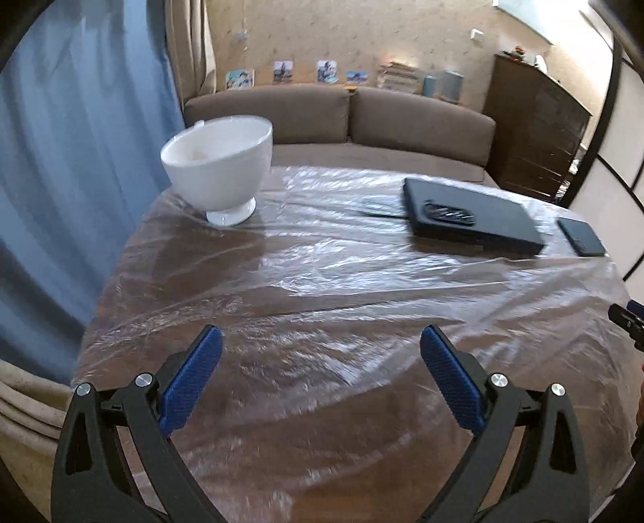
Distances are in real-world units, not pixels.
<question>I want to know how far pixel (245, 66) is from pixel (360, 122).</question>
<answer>Roughly 29.7 inches in a straight line.</answer>
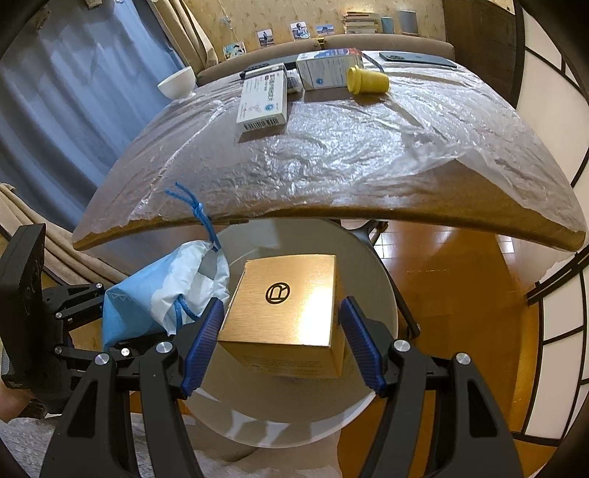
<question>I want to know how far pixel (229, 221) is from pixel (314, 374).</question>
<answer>Roughly 4.7 inches in a straight line.</answer>
